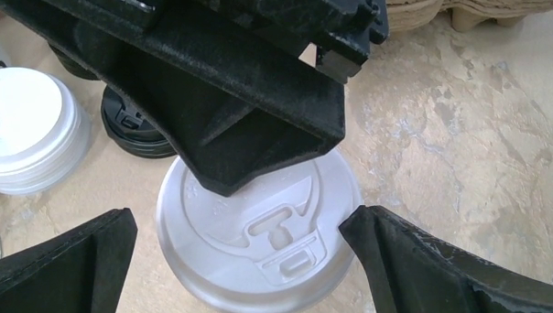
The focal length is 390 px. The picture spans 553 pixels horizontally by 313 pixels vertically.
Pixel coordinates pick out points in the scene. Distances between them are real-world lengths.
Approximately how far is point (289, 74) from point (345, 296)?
0.200 meters

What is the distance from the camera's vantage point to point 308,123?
0.096m

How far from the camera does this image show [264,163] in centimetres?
13.0

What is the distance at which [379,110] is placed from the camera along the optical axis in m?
0.322

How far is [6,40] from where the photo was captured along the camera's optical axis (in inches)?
14.02

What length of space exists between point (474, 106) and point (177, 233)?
0.270m

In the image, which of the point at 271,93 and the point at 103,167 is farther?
the point at 103,167

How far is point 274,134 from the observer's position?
122 millimetres

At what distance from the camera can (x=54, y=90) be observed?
282 mm

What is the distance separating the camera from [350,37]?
86 millimetres

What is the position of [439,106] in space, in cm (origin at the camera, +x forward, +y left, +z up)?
(32.2, -13.2, 4.1)

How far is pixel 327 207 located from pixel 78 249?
3.58 inches

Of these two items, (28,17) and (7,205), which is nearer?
(28,17)

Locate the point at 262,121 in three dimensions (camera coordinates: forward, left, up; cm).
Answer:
(11.9, 0.4, 1.1)

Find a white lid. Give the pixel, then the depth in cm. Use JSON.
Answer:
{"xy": [259, 238], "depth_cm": 15.4}

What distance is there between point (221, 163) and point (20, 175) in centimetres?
20.3

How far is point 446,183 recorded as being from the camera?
0.293 meters

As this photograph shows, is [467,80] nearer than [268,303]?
No
